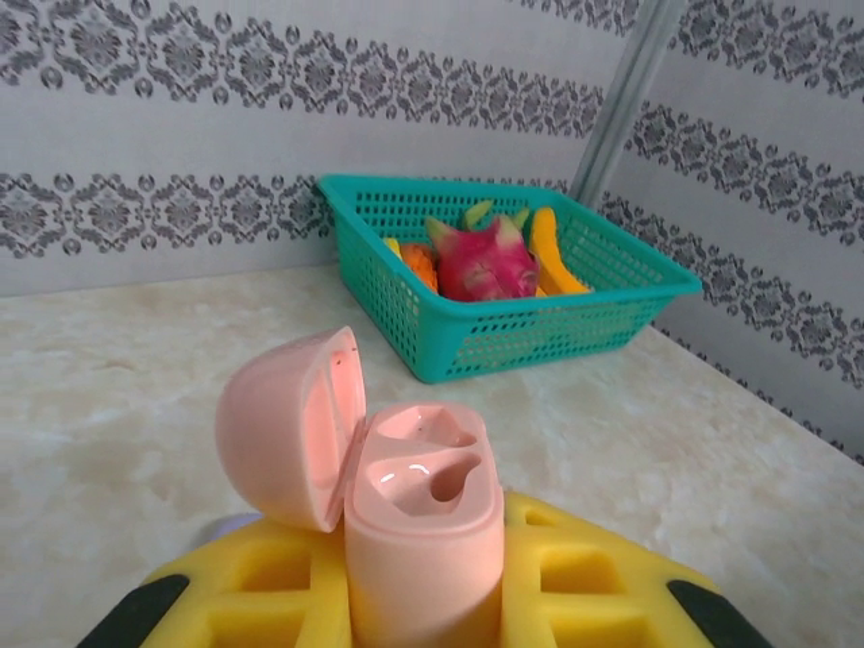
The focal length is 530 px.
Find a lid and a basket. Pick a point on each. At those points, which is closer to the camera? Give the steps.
Lid: pixel (292, 408), depth ~ 6.2 cm
Basket: pixel (448, 340), depth ~ 42.4 cm
Depths: 6.2 < 42.4
Closer to the camera: lid
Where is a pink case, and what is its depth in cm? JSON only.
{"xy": [409, 473], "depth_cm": 7.5}
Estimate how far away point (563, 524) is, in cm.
7.6
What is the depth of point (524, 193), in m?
0.689
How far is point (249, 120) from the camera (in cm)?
47.4
